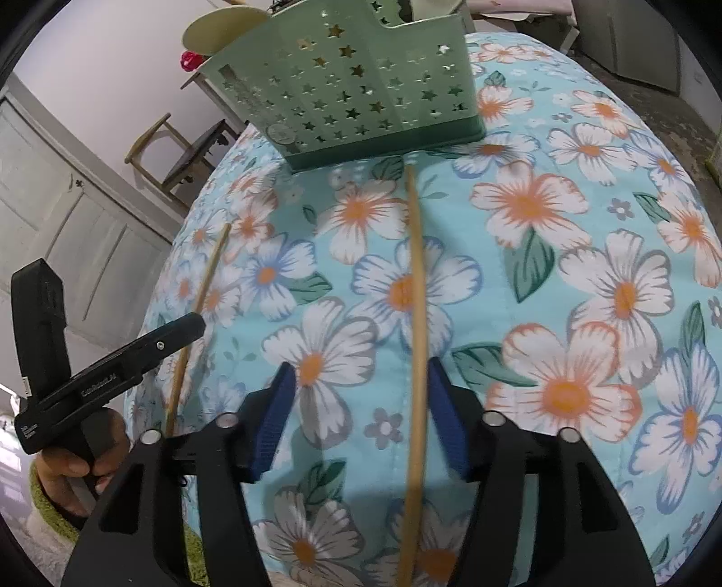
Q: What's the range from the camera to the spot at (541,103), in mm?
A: 148 mm
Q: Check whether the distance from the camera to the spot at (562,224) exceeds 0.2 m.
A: No
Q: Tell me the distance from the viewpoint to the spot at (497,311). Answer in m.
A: 0.113 m
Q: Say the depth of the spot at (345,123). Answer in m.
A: 0.177 m
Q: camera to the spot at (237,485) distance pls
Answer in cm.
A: 5.2 cm
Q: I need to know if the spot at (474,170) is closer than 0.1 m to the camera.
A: No
